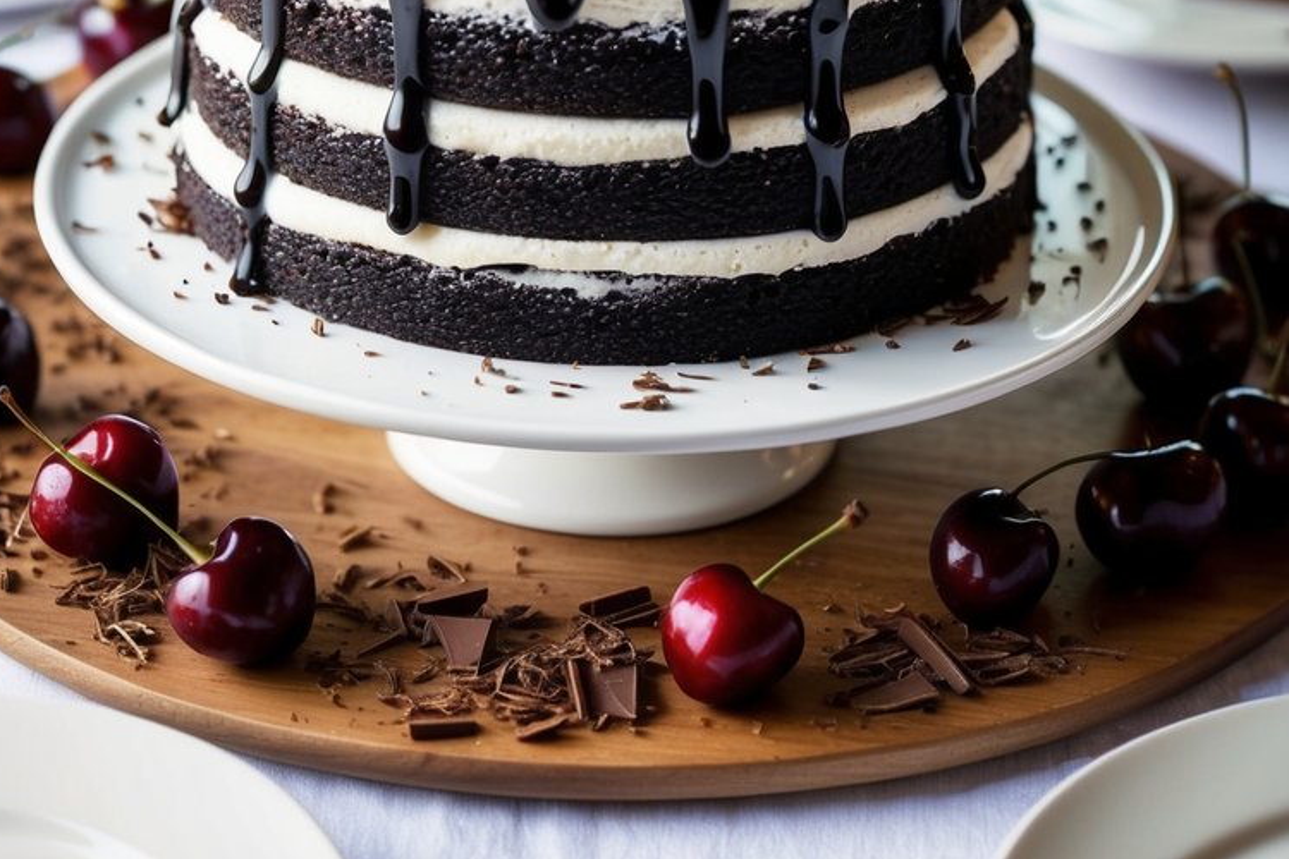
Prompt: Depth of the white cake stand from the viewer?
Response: around 67.4 cm

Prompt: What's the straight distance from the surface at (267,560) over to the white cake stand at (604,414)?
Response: around 7.2 cm

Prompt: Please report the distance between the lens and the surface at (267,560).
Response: around 66.6 cm

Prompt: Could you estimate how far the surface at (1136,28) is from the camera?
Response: around 91.8 cm

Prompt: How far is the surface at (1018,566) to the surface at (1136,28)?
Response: around 26.5 cm

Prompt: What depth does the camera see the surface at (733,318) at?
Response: around 71.0 cm

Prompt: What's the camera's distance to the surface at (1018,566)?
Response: around 68.2 cm

